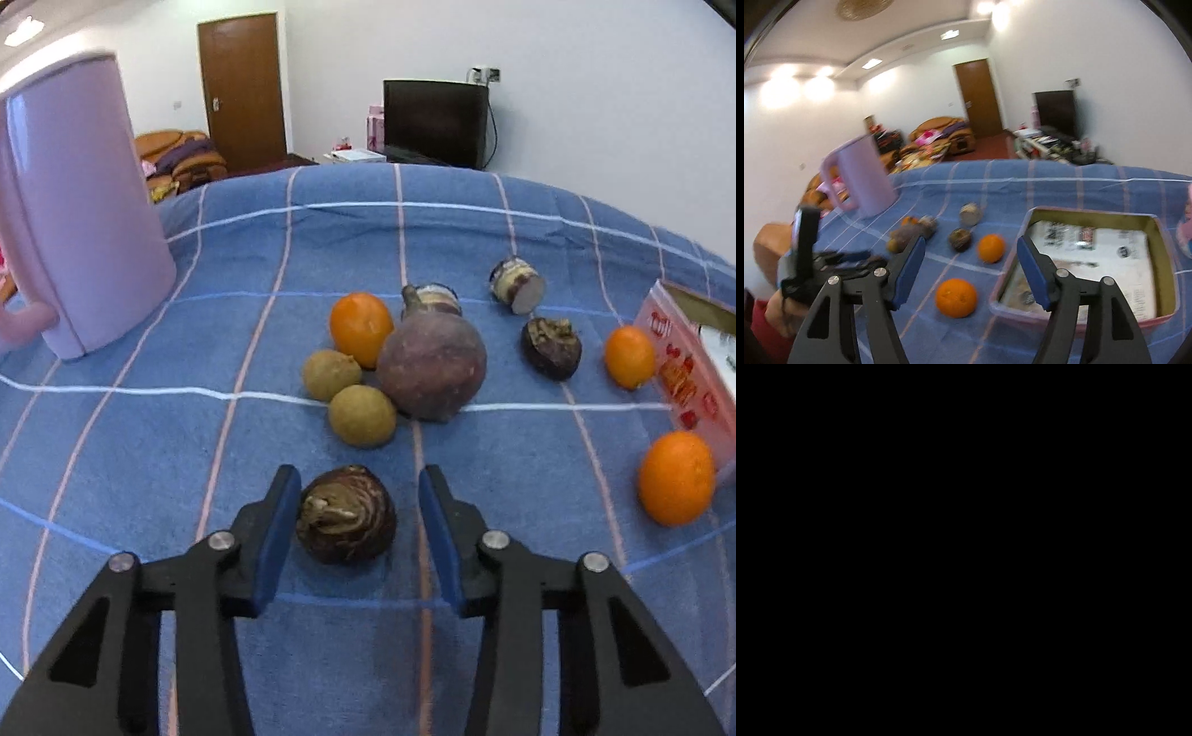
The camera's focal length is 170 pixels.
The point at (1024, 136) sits 193.4 centimetres from the camera.
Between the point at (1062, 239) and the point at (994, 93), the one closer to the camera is the point at (1062, 239).
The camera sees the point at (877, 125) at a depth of 375.4 centimetres.
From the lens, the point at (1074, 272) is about 16.6 centimetres away.
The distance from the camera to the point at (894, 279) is 7.0 centimetres.
